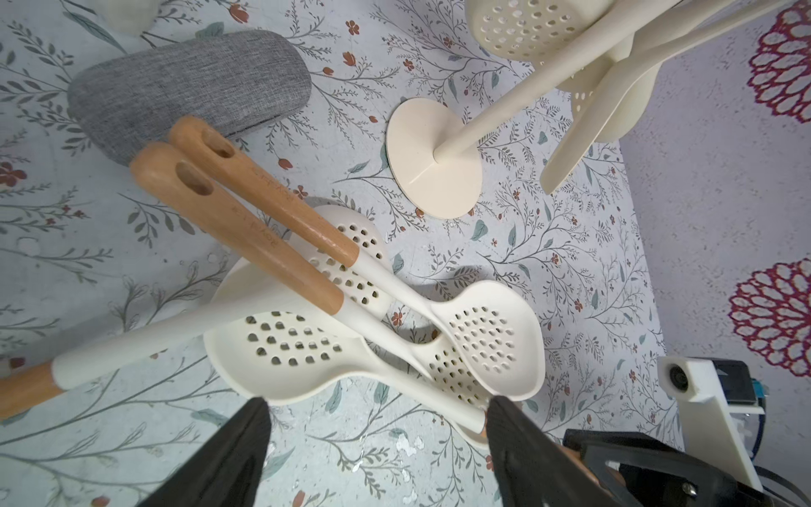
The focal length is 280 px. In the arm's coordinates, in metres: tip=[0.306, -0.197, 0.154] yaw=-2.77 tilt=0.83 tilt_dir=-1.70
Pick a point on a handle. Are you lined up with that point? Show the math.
Handle: at (209, 150)
Spot straight below the gripper: (302, 363)
Gap right in the picture ≈ -0.066 m
Gap up in the picture ≈ 0.105 m
Picture right, in the arm's axes = (cos(yaw), sin(yaw)) = (cos(-2.77), sin(-2.77)) = (-0.932, -0.363)
Picture up, in the arm's axes = (-sin(yaw), cos(yaw)) = (0.363, -0.932)
Move = gap right × picture right + gap up × picture up = -0.066 × (-0.932, -0.363) + 0.105 × (0.363, -0.932) = (0.100, -0.074) m
Goal = tip + move = (0.306, -0.197) + (0.100, -0.074) = (0.406, -0.271) m
Distance to move = √(0.100² + (-0.074)²) = 0.124 m
Lined up (within 0.02 m)? 0.124 ≥ 0.02, so no
